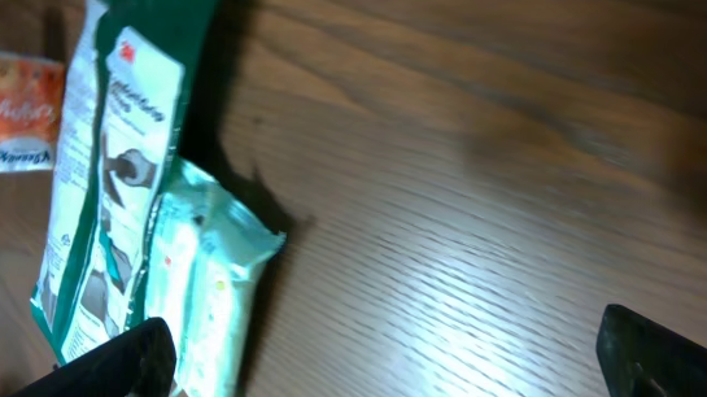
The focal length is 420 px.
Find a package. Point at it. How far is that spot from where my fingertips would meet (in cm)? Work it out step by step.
Where the fingertips would meet: at (375, 350), depth ~ 9.5 cm
Package: at (12, 82), depth ~ 25.4 cm
Forward = object depth - fingertip depth = 25.4 - 9.5 = 15.9 cm
Right of the fingertips ~ -22.2 cm
Down from the fingertips ~ -10.4 cm
Distance = sqrt(forward**2 + right**2 + down**2) = sqrt(15.9**2 + (-22.2)**2 + (-10.4)**2) = 29.2 cm
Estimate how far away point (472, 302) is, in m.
0.154
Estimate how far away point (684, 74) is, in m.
0.115
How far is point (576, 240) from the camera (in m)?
0.134
